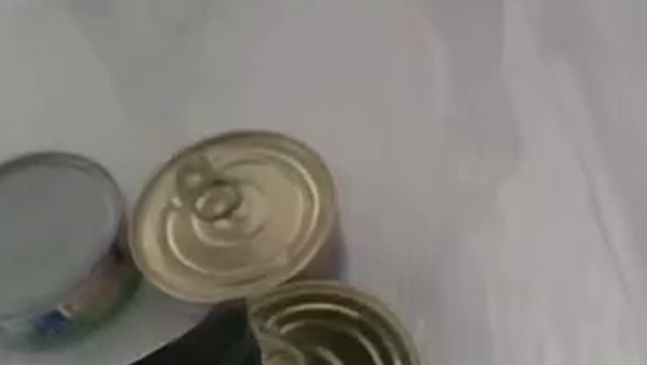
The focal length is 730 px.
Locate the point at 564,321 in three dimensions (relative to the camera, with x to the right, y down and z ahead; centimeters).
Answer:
(10.5, 6.0, 30.1)

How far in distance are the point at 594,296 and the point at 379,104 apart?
157 mm

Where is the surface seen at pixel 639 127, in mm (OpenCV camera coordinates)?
(163, -29, 356)

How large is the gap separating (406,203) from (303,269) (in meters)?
0.08

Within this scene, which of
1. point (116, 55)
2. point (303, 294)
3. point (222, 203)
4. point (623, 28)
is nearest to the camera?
point (303, 294)

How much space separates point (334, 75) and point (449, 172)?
3.76 inches

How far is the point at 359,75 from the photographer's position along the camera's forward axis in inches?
16.23

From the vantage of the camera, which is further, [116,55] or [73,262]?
[116,55]

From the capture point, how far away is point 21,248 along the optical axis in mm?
334

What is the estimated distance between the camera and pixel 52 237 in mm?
335

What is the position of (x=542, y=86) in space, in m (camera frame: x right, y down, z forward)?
(0.119, -0.052, 0.384)

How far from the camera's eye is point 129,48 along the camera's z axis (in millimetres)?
458

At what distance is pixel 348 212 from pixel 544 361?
119mm

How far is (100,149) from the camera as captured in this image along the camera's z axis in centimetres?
41.2

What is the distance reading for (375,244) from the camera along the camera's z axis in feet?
1.13

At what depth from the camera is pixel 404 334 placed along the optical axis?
266 mm

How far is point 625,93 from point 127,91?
279mm

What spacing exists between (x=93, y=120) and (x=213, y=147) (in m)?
0.12

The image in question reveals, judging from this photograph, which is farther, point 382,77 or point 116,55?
point 116,55

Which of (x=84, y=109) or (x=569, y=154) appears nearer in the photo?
(x=569, y=154)

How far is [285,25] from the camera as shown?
1.472ft

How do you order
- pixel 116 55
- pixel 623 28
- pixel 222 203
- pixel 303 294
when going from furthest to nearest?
pixel 116 55 > pixel 623 28 > pixel 222 203 > pixel 303 294

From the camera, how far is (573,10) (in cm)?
41.6
